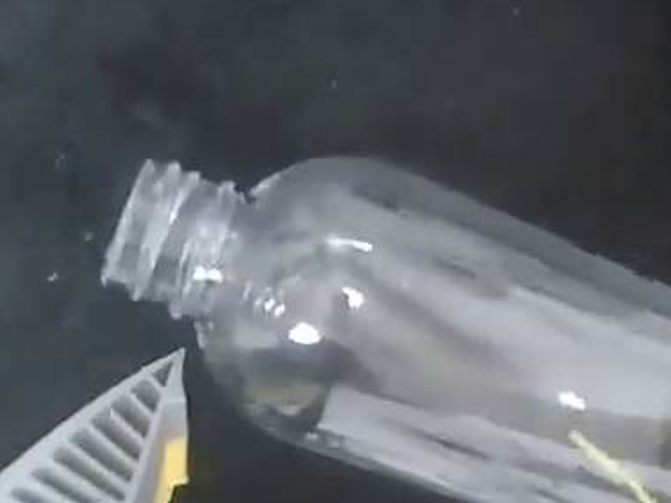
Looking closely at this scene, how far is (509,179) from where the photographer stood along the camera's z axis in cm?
14.1

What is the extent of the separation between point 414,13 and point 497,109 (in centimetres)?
2.1

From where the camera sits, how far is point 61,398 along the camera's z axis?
0.512ft

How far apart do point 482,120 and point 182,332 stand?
66 millimetres

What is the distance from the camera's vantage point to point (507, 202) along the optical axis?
143 millimetres

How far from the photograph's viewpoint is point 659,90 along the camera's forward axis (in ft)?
0.445

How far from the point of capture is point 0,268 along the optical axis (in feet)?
0.467

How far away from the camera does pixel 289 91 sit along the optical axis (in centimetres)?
13.1

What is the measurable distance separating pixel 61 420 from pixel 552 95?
11.0cm

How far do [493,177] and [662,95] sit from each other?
2.9cm

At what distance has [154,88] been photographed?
0.424ft

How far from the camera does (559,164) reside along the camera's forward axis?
141 millimetres

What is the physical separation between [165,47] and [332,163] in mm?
33

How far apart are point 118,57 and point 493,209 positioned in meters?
0.067

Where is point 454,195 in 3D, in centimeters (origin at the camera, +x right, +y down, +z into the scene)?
(2.0, -1.0, 14.0)

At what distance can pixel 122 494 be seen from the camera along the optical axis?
0.097 m

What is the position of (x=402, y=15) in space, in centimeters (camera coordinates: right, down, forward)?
(1.0, -3.7, 12.7)

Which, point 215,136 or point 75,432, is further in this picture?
point 215,136

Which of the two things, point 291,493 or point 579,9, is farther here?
point 291,493

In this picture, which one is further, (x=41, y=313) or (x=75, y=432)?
(x=41, y=313)

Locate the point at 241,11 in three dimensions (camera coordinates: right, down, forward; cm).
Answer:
(-1.4, -3.7, 12.5)
